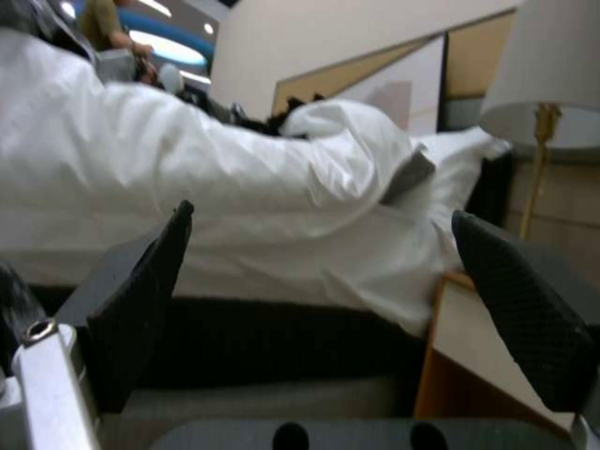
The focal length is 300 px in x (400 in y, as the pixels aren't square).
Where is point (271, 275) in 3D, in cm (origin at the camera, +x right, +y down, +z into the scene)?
(-4.9, 6.5, 50.7)

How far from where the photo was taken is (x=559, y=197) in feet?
2.580

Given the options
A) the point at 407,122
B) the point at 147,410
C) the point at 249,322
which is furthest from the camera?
the point at 407,122

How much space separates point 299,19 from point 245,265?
2.023 m

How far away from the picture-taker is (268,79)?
96.53 inches

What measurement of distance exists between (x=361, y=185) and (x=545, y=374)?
0.525m

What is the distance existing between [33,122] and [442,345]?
0.801 m

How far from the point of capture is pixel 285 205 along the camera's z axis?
49.5 centimetres

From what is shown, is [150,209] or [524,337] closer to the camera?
[524,337]

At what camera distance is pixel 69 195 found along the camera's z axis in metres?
0.345

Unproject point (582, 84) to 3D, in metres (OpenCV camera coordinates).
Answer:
(0.535, -0.197, 0.572)

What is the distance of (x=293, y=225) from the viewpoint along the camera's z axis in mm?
511

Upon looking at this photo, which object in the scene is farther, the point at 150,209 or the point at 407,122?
the point at 407,122

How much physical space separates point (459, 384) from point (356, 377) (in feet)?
1.132

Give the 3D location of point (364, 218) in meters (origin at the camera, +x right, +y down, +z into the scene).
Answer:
(0.131, -0.008, 0.624)

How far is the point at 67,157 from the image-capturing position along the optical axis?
0.342m

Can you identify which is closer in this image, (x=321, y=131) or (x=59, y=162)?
(x=59, y=162)

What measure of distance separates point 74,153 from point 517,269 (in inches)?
16.51

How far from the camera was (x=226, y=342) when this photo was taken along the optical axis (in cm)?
53.0

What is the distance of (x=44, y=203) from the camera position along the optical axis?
1.103 feet

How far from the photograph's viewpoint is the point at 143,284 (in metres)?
0.084

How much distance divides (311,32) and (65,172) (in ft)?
6.282

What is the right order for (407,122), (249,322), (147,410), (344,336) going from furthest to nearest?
(407,122), (344,336), (249,322), (147,410)
